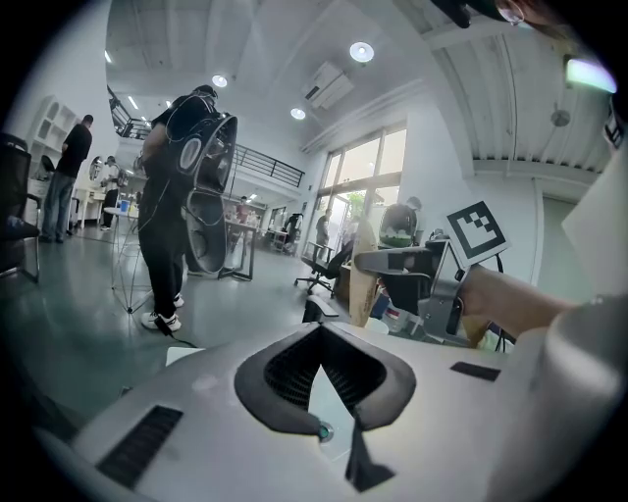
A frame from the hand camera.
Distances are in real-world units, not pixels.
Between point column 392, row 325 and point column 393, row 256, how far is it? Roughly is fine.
Approximately 6 ft.

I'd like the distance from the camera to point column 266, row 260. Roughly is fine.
Approximately 11 ft.

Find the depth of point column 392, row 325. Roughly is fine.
Approximately 5 ft.

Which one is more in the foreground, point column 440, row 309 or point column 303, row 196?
Point column 440, row 309.

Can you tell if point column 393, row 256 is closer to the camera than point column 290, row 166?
Yes.

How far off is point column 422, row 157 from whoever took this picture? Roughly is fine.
Approximately 7 ft.

